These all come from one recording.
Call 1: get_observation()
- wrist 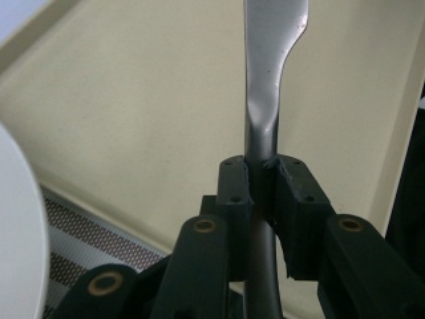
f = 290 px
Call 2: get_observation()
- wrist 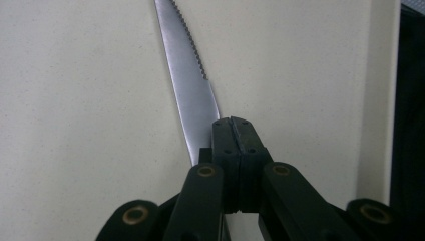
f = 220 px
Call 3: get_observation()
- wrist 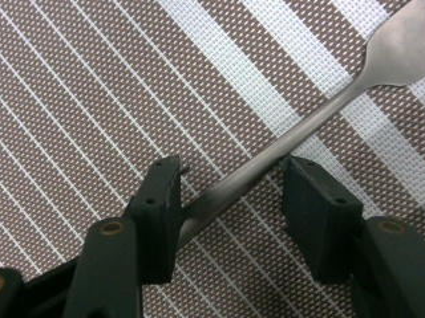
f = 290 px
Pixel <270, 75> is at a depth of 11 cm.
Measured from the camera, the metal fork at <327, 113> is 11 cm away.
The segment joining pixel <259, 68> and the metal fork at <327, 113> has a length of 3 cm.
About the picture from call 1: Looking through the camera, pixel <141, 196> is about 18 cm away.
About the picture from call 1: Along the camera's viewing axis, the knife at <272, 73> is 9 cm out.
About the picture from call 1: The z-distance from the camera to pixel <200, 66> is 21 cm.
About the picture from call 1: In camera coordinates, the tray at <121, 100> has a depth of 19 cm.
